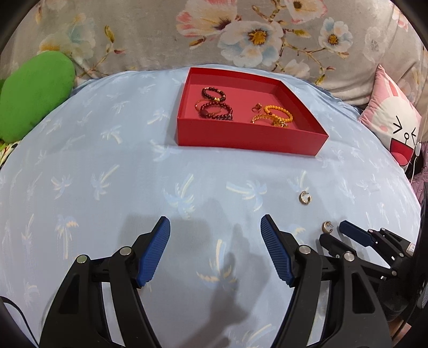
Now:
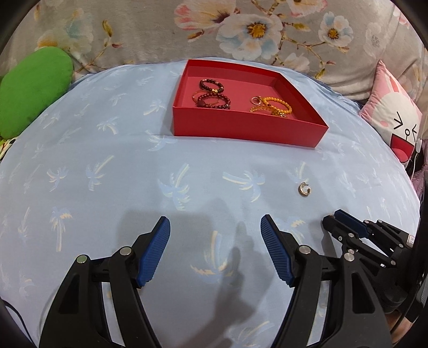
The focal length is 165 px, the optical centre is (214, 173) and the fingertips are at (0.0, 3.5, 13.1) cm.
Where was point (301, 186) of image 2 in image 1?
[302, 194]
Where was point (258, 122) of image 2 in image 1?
[260, 133]
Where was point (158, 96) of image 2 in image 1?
[161, 105]
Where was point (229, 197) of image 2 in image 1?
[232, 207]
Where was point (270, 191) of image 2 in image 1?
[271, 200]
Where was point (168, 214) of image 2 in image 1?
[171, 219]
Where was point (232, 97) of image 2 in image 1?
[233, 106]
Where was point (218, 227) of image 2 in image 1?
[222, 235]
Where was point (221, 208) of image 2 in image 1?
[224, 217]
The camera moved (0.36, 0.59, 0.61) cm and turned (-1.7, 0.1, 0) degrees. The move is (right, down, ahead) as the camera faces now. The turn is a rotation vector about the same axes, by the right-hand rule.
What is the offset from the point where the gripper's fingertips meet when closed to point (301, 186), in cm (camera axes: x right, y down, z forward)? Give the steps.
Match in image 1: (302, 194)
Lens distortion: too large to triangulate
Estimated depth ≈ 19.1 cm
Right of the camera ≈ 11.2 cm
Down from the camera ≈ 1.6 cm
Offset = (right, down, depth) − fingertips = (11.2, 1.6, 19.1) − (0.0, 3.5, 13.1) = (11.2, -1.9, 6.0) cm
Between the fingers? no
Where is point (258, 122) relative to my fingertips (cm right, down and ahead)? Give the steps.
Match in image 1: (260, 133)
Lens distortion: small
With the camera's turn undone = (260, 133) rotated by (1.7, -0.1, 0) degrees = (260, 128)
Disparity in y = 128 − 122 = 6 px, too small to triangulate
Estimated depth ≈ 20.6 cm
Right of the camera ≈ 5.9 cm
Down from the camera ≈ -6.8 cm
Offset = (right, down, depth) − fingertips = (5.9, -6.8, 20.6) − (0.0, 3.5, 13.1) = (5.9, -10.3, 7.5) cm
Between the fingers? no
